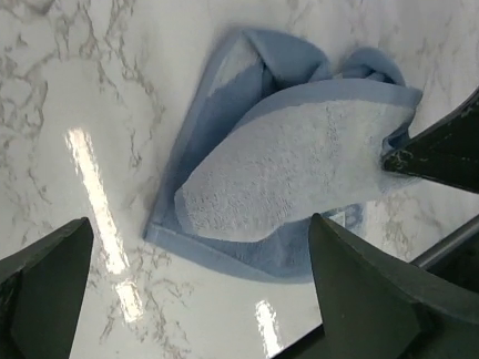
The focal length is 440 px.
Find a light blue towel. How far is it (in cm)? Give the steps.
Location: (266, 80)
Opposite edges: (234, 275), (325, 55)
Size in pixels = √((325 − 234)² + (275 − 55)²) = 238 px
True size ≈ 18.5 cm
Depth = focal length × true size ÷ size in pixels = 440 × 18.5 ÷ 238 = 34.2 cm
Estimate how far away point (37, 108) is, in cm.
25.0
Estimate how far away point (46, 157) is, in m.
0.255
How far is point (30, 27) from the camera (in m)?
0.244
